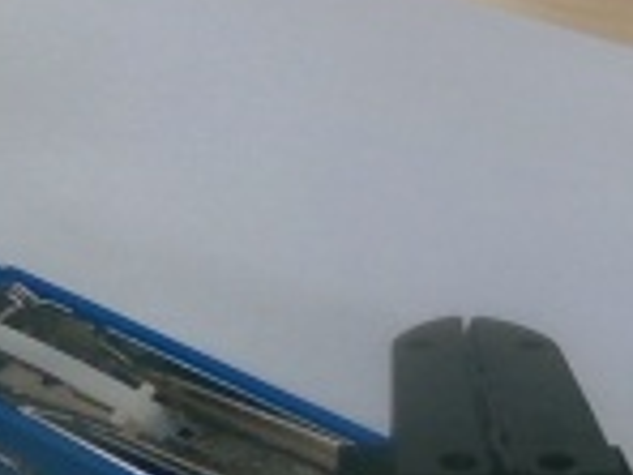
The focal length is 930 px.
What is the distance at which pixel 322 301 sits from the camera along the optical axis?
199mm

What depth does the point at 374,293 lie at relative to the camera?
0.20m

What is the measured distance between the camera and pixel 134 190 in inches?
9.06

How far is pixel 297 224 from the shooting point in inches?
8.62

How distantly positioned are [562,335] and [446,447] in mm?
117

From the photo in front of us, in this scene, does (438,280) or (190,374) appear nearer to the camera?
(190,374)

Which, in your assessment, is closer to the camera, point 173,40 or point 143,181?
point 143,181

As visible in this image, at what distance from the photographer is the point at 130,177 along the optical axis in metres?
0.23

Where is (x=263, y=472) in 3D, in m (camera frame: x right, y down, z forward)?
(-0.007, 0.032, 0.123)

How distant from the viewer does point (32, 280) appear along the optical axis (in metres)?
0.16

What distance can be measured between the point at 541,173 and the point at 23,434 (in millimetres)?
144

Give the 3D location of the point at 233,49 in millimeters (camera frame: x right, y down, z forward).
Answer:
(-24, -54, 281)

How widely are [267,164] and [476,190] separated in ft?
0.17

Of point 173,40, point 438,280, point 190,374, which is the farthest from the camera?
point 173,40

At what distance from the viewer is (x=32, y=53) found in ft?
0.93

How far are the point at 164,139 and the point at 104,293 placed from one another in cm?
5.7

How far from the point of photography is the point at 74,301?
15.4 cm

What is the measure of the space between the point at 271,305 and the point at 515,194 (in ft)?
0.23

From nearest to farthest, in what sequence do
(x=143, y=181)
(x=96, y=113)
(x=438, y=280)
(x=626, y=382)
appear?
(x=626, y=382) → (x=438, y=280) → (x=143, y=181) → (x=96, y=113)

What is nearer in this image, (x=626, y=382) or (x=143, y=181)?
(x=626, y=382)

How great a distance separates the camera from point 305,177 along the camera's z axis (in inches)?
9.15

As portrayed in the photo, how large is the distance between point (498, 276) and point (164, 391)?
0.09 meters

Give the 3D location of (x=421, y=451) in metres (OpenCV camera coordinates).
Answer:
(0.009, 0.018, 0.078)
